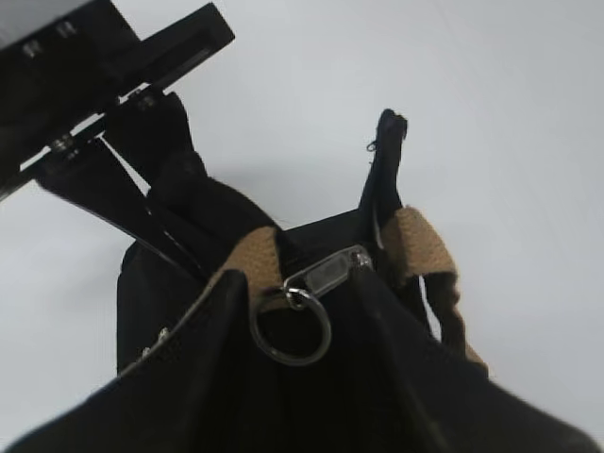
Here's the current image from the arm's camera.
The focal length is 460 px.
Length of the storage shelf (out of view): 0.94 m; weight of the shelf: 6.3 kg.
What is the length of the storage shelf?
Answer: 0.94 m
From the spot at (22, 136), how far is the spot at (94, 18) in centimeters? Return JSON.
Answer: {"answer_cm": 4.8}
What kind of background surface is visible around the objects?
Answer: A plain, pale grey surface
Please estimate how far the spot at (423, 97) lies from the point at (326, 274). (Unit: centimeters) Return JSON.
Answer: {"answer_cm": 33.1}
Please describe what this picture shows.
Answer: A black item with tan patches and a metal ring on a small metal piece is seen against a plain pale grey surface, with dark gripper parts at the left and blurry dark shapes at the bottom.
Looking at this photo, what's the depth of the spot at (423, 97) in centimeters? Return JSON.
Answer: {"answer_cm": 43.1}
